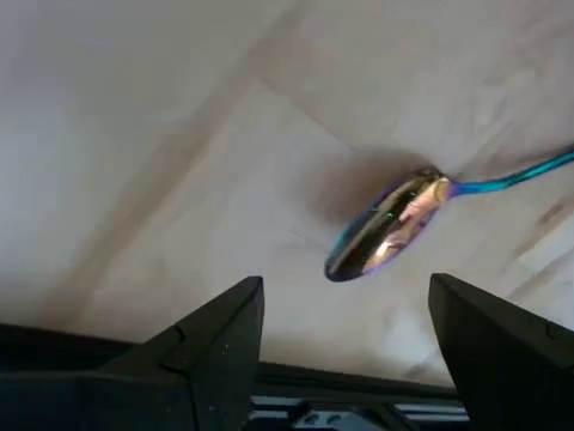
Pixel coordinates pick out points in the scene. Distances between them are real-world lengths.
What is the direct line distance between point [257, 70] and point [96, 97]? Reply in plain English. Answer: A string stretched from point [257, 70] to point [96, 97] would measure 42 mm.
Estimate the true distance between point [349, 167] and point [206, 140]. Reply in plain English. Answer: The straight-line distance between point [349, 167] and point [206, 140] is 53 mm.
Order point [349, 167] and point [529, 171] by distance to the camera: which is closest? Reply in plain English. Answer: Of point [349, 167] and point [529, 171], the shallower in depth is point [349, 167].
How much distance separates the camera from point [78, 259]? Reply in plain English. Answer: The depth of point [78, 259] is 131 mm.
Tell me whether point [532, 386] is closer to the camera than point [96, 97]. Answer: yes
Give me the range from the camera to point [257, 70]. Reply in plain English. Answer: The depth of point [257, 70] is 107 mm.
